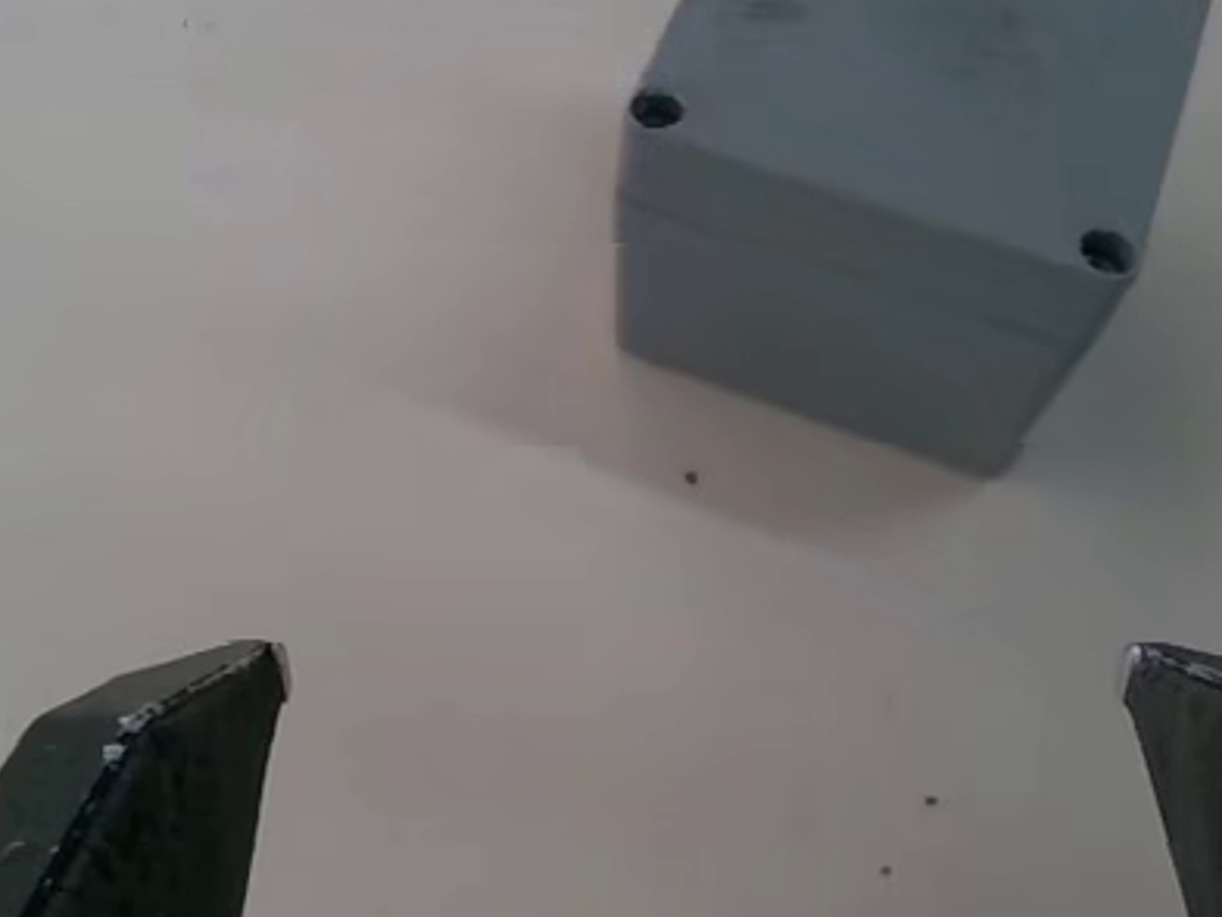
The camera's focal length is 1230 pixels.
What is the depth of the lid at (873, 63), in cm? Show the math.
Real size: about 7.6 cm
Edges: (680, 6), (1167, 151)
Size in the image = sqrt((1167 - 680)^2 + (151 - 6)^2) = 508 px
Depth = focal length * real size / size in the image = 1230 * 7.6 / 508 = 18.4 cm
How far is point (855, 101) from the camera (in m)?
0.180
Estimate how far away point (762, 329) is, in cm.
20.7
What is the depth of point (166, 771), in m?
0.074
